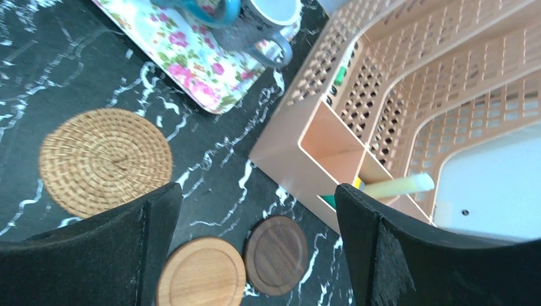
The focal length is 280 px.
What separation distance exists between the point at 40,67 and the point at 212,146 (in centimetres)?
15.7

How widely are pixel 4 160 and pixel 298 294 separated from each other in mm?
313

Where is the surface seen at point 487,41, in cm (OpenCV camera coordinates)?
(31.4, -16.6, 39.6)

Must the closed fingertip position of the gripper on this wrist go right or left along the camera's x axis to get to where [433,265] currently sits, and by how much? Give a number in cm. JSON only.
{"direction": "right", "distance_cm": 4.5}

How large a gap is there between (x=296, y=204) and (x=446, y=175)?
0.825ft

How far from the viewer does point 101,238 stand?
3.09 inches

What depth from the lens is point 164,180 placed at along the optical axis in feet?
0.850

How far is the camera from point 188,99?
290 mm

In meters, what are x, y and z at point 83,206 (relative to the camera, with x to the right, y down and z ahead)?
(-0.151, 0.041, 0.220)

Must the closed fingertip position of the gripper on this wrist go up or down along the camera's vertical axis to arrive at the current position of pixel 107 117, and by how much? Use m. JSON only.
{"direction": "up", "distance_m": 0.051}

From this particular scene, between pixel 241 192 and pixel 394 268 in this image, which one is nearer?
pixel 394 268

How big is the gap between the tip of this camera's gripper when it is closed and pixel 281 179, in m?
0.181

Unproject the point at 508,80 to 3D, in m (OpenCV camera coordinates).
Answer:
(0.288, -0.091, 0.332)

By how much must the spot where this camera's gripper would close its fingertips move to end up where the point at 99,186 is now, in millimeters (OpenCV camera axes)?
(-135, 8, 79)

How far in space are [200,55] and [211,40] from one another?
0.025 meters

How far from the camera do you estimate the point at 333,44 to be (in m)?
0.371

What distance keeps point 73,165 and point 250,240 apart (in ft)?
0.590

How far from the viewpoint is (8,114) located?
20.5 centimetres

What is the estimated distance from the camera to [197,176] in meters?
0.284

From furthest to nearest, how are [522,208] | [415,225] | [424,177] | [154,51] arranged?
[522,208] > [424,177] > [154,51] > [415,225]

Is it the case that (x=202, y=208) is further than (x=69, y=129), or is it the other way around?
(x=202, y=208)

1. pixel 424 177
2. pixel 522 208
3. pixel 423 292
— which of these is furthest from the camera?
pixel 522 208

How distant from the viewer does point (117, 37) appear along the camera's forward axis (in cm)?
25.7

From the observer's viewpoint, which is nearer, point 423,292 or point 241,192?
point 423,292

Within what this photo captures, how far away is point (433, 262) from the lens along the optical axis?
0.062 metres

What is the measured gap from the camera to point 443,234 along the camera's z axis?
0.078 metres

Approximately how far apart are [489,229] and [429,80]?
0.234 meters
